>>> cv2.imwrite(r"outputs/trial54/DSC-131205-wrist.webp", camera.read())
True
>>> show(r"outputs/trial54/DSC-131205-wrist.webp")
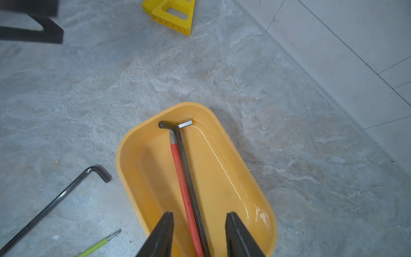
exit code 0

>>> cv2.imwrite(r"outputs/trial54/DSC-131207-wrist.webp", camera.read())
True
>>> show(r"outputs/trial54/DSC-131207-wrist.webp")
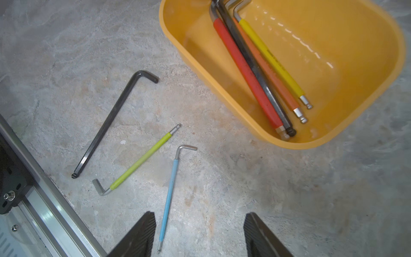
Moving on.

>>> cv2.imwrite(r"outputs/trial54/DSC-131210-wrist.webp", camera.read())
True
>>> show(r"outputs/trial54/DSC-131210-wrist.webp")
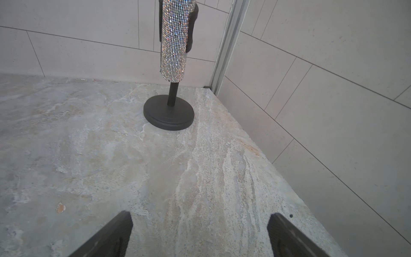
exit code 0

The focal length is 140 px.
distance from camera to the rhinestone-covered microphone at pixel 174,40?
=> 21.1 cm.
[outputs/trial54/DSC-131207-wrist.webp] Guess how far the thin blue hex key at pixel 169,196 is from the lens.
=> 21.2 cm.
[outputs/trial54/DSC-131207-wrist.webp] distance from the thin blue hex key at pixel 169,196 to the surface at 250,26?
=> 26.7 cm.
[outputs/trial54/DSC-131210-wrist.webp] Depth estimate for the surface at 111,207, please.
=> 17.4 cm.
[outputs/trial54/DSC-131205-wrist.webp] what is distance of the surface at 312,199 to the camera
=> 28.7 cm.
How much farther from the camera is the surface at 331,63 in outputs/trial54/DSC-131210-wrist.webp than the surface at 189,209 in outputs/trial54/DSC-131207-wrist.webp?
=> 3.2 cm.
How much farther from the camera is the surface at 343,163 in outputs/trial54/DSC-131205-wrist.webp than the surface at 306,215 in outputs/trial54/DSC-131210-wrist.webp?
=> 8.7 cm.
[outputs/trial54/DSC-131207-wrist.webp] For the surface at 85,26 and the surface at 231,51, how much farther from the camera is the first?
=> 7.0 cm.
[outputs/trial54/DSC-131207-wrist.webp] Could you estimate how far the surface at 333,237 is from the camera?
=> 17.8 cm.
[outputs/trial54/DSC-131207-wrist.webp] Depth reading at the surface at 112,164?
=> 23.9 cm.
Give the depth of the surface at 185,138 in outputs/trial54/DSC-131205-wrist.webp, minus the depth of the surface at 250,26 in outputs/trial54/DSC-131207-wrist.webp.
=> 6.8 cm.
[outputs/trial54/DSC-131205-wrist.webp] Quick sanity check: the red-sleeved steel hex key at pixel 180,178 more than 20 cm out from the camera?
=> Yep.
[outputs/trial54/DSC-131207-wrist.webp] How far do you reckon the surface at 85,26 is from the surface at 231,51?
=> 29.8 cm.
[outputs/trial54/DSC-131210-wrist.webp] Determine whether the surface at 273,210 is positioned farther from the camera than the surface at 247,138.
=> Nope.
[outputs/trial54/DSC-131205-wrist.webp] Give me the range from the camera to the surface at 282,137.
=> 31.5 cm.
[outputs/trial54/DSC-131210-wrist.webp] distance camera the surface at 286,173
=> 32.4 cm.
